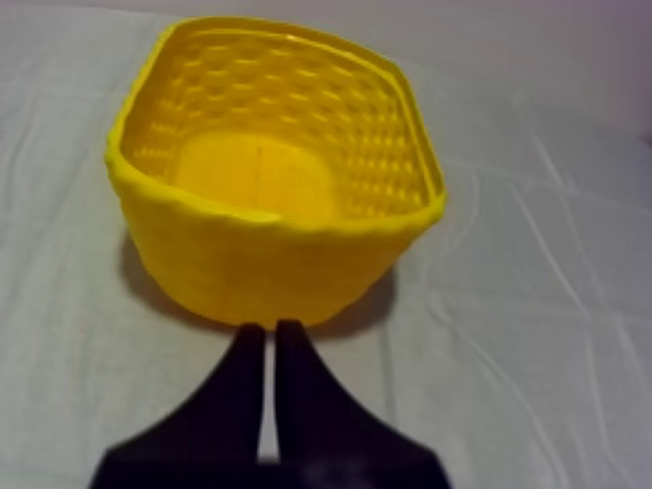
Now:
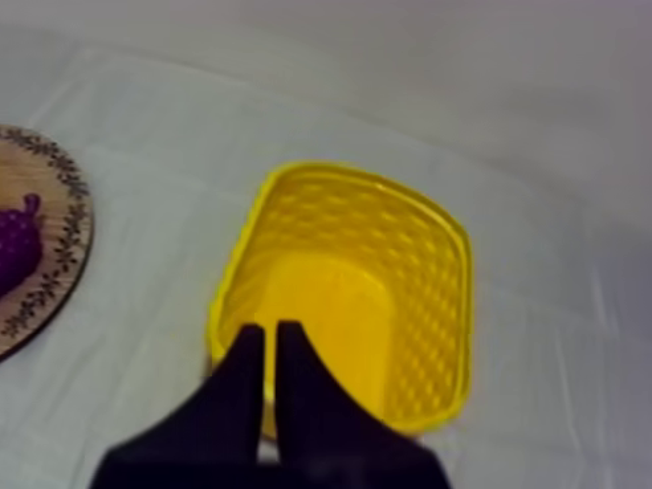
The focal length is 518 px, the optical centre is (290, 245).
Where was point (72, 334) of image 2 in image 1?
out of view
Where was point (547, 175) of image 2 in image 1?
[466, 61]
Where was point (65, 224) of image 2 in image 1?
out of view
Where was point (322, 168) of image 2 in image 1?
[225, 22]
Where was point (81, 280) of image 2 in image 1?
out of view
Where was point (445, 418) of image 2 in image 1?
[425, 220]
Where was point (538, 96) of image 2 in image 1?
out of view
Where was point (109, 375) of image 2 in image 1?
[6, 282]
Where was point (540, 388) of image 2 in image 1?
[516, 245]
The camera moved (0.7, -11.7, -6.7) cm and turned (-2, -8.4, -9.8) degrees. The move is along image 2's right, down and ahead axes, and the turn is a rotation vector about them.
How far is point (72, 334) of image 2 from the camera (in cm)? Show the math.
Match in image 1: out of view, so can't triangulate
Depth by eye ≈ 39.6 cm
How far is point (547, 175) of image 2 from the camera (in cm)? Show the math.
Match in image 1: (466, 61)
Lens distortion: too large to triangulate
Depth by eye ≈ 63.6 cm
